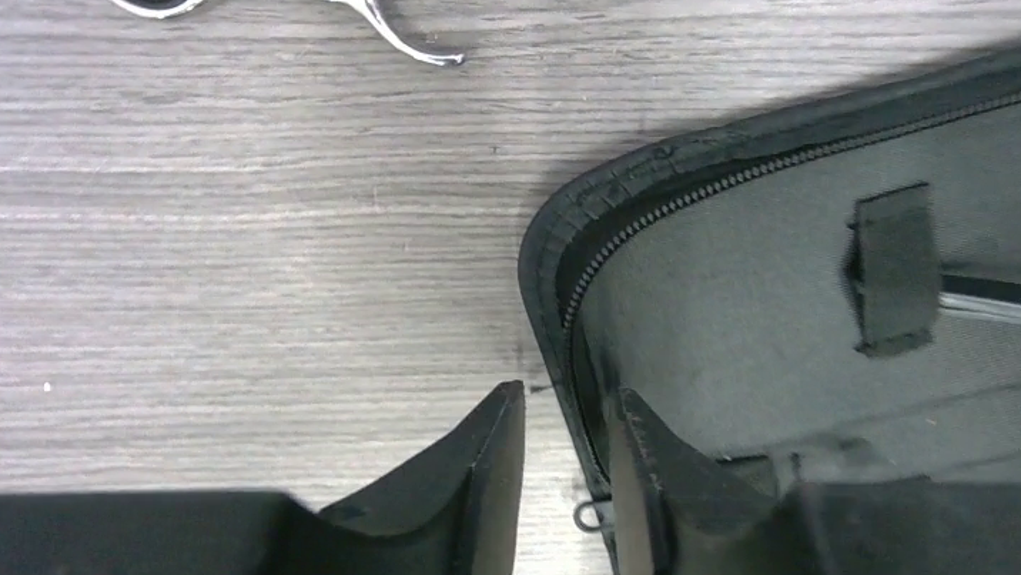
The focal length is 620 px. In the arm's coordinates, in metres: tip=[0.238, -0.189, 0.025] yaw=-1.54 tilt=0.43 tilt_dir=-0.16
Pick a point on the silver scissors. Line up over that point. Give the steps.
Silver scissors: pixel (144, 7)
Spot straight below the gripper: (560, 390)
Gap right in the picture ≈ -0.075 m
Gap up in the picture ≈ 0.084 m
Picture right, in the arm's axes = (cos(yaw), sin(yaw)) = (cos(-1.54), sin(-1.54)) = (0.031, -1.000)
Picture up, in the arm's axes = (-sin(yaw), cos(yaw)) = (1.000, 0.031)
Move = gap right × picture right + gap up × picture up = -0.075 × (0.031, -1.000) + 0.084 × (1.000, 0.031) = (0.082, 0.078) m
Goal = tip + move = (0.238, -0.189) + (0.082, 0.078) = (0.320, -0.111) m
Length of the move = √(0.082² + 0.078²) = 0.113 m
Already lined up (within 0.02 m)? 0.113 ≥ 0.02, so no
